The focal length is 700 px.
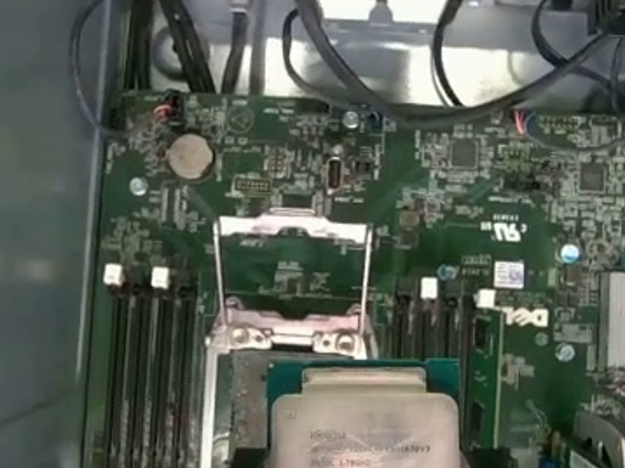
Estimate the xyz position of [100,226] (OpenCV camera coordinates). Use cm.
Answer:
(-9.6, -0.4, 31.5)

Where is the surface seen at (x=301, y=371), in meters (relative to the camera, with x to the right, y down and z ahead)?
(-0.003, 0.032, 0.163)

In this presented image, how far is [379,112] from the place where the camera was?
286mm

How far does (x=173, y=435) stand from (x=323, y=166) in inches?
5.34

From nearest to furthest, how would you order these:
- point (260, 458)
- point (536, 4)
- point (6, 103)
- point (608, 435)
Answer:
1. point (260, 458)
2. point (6, 103)
3. point (608, 435)
4. point (536, 4)

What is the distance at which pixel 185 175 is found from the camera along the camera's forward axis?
309mm

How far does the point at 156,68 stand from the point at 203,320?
12.3 cm

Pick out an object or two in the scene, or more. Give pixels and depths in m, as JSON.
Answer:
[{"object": "cpu cover", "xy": [294, 241], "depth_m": 0.311}]

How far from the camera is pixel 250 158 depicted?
314 mm

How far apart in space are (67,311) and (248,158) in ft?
0.333

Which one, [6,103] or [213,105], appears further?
[213,105]

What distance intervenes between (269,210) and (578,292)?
14.2 cm

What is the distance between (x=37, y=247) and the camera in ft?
0.850

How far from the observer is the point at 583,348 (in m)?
0.305

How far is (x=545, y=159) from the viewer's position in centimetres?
30.8

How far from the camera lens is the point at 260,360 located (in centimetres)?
30.7

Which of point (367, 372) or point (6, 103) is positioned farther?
point (6, 103)

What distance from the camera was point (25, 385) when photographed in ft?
0.841
